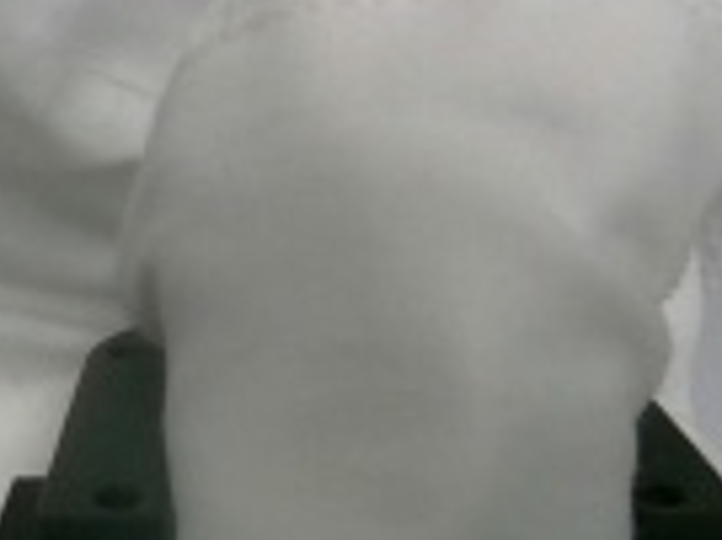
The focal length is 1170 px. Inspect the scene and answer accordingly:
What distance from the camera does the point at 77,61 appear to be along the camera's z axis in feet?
0.346

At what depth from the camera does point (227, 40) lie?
9.0cm

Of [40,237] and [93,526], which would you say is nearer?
[93,526]

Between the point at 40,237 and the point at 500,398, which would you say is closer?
the point at 500,398

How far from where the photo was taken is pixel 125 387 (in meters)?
0.093

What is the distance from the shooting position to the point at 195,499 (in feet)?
0.261

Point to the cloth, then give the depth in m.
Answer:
[377, 344], 0.079 m

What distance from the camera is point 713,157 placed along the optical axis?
0.299ft

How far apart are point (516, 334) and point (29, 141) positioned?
0.058 metres

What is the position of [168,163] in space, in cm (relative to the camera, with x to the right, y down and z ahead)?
(-1.5, -0.8, 9.1)

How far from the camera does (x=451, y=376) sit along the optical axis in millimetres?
77

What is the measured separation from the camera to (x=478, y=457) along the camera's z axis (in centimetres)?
7.6

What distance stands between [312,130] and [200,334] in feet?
0.056

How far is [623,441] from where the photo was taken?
81 mm

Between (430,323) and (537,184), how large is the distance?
0.013m

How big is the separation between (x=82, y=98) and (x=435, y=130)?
0.040 meters

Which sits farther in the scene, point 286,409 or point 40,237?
point 40,237

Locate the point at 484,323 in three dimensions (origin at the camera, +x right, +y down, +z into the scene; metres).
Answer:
(0.008, 0.004, 0.078)
